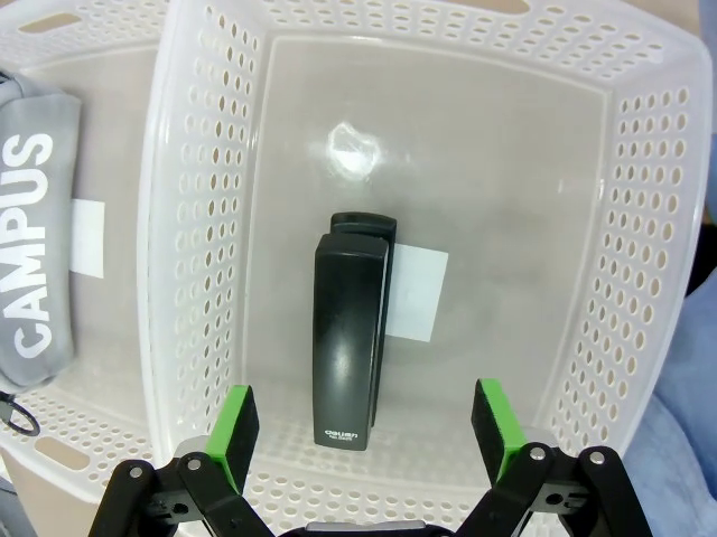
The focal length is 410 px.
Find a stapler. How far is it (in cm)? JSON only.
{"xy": [351, 330], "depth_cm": 17.1}
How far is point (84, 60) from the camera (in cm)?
19.7
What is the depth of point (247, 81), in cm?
18.0
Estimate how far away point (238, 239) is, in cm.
20.9
